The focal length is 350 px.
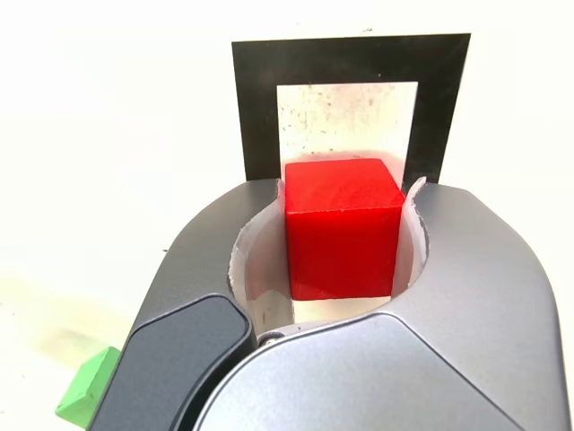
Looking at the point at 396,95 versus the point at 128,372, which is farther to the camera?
the point at 396,95

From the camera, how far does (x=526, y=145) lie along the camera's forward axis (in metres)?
0.163

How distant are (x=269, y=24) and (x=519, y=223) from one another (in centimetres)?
16.3

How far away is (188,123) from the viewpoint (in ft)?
0.543

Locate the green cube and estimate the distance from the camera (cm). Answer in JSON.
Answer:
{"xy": [88, 400], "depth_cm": 23.3}

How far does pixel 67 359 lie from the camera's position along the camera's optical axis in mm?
277

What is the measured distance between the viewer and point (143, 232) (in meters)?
0.202

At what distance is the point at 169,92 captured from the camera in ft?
0.517

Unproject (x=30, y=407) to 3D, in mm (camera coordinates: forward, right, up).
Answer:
(320, -233, -176)

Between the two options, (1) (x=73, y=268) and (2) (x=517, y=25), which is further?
(1) (x=73, y=268)

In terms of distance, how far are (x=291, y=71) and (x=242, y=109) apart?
0.092 ft

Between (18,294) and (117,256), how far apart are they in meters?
0.088

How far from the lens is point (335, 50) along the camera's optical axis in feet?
0.477

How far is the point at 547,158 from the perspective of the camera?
166mm

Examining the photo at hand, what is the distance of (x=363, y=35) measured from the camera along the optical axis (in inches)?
5.58

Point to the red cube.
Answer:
[343, 225]

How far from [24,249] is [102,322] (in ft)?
0.239

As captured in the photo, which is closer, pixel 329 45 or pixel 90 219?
pixel 329 45

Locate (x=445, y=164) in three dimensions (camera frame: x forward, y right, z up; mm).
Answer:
(171, 79, 25)
